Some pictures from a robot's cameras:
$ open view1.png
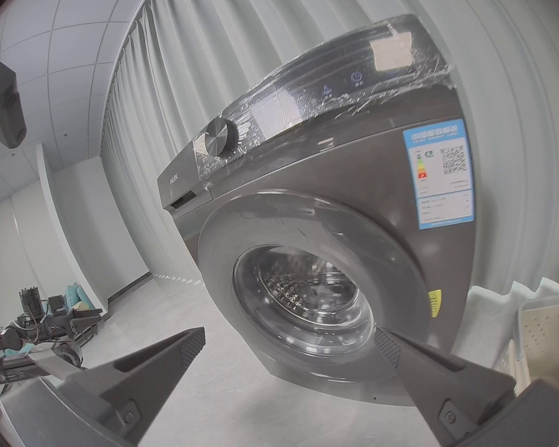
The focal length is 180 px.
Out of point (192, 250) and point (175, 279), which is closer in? Point (192, 250).
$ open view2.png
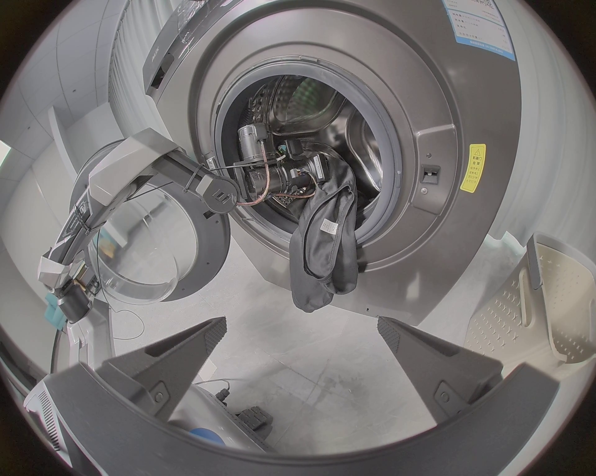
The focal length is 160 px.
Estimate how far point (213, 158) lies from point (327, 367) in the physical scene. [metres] Roughly 0.620 metres.
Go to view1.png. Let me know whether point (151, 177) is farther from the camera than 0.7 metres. Yes.
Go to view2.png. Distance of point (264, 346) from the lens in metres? Roughly 0.489 metres.
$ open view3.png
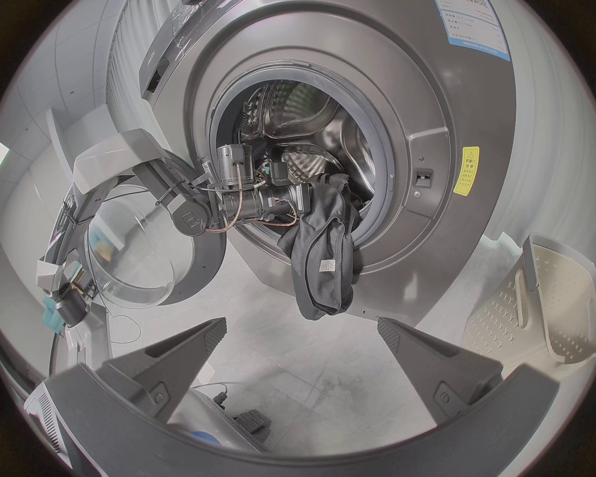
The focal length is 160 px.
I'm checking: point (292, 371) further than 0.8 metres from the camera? No.
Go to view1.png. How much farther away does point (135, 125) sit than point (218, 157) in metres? Roughly 1.135 metres.
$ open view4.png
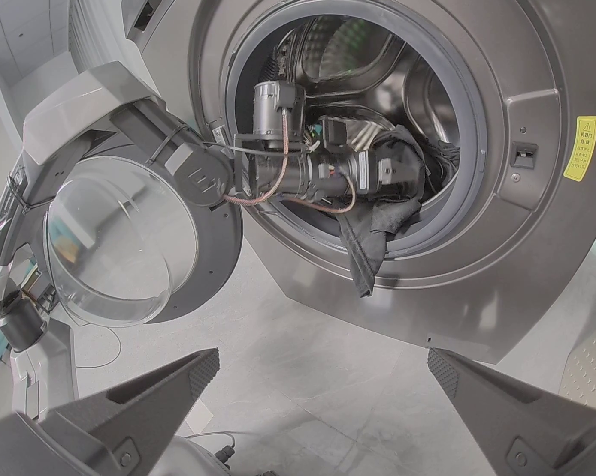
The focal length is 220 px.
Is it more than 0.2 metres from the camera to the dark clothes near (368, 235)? Yes.
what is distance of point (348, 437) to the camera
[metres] Roughly 0.363 metres.
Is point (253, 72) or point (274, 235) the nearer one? Point (253, 72).
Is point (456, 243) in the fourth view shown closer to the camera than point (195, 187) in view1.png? Yes.
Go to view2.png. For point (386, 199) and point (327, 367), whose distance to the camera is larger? Point (327, 367).
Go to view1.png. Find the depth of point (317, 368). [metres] Roughly 0.399 metres.
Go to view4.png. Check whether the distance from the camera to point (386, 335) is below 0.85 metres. Yes.
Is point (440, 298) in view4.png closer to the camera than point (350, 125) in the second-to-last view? Yes.
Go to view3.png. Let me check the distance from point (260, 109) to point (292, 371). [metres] Roughly 0.838 metres.
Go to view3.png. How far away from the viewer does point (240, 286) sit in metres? Roughly 0.727 metres.
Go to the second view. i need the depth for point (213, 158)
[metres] Roughly 0.296 metres.
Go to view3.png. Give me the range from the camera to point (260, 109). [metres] Roughly 0.434 metres.
